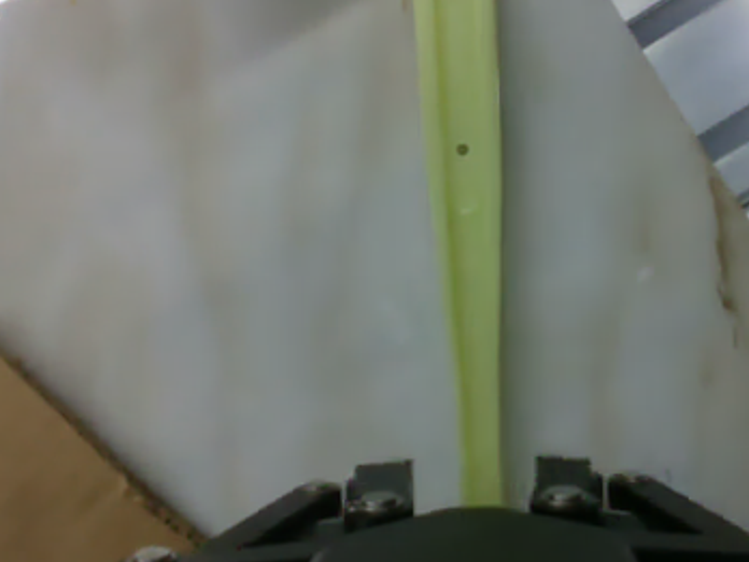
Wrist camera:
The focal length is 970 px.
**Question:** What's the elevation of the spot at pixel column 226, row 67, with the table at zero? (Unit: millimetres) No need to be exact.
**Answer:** 0 millimetres

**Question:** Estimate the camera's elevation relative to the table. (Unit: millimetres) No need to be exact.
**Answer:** 291 millimetres

